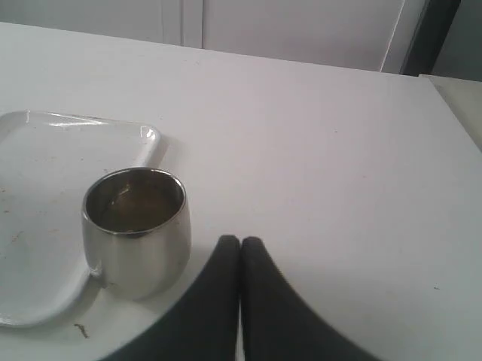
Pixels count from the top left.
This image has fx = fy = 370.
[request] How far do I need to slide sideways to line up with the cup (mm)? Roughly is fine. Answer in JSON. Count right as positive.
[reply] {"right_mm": -67}
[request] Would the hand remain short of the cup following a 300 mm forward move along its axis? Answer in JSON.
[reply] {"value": false}
